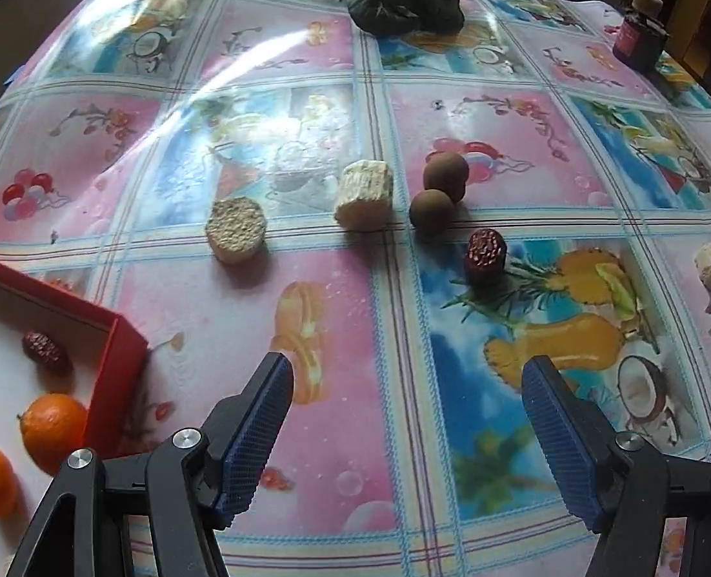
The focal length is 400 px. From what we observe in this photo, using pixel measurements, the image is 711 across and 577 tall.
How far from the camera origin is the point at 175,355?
0.160 meters

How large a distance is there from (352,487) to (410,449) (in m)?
0.026

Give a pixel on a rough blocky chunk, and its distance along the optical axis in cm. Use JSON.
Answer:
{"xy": [365, 195], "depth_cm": 16.9}

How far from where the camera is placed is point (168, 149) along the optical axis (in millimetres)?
228

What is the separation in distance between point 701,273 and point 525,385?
172 mm

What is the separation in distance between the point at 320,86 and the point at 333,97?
0.019 metres

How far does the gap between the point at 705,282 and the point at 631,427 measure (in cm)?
11.4

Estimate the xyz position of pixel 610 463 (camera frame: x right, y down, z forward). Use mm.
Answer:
(51, 38, 64)

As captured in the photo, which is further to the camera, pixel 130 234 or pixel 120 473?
pixel 130 234

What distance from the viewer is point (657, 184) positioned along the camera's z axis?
0.212 meters

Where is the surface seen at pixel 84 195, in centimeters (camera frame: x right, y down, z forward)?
(-18.1, -5.7, 21.3)

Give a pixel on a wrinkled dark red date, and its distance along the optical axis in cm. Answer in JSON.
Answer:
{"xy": [486, 249], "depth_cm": 16.6}

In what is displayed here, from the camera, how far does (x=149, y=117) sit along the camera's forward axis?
0.805 feet

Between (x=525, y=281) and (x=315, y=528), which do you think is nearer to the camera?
(x=315, y=528)

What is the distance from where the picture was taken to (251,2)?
0.306m

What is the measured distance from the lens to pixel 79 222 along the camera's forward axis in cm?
20.0

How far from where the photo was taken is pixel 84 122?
22.5cm

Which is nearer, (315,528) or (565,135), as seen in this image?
(315,528)

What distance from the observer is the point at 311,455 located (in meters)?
0.140
